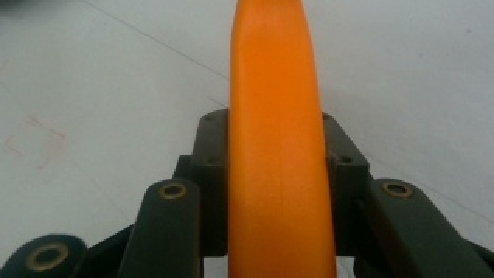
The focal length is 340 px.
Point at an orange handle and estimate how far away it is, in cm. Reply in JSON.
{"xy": [281, 250], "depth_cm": 7.1}
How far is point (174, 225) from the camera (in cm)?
6.2
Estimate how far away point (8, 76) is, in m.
0.256
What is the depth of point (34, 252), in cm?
5.8
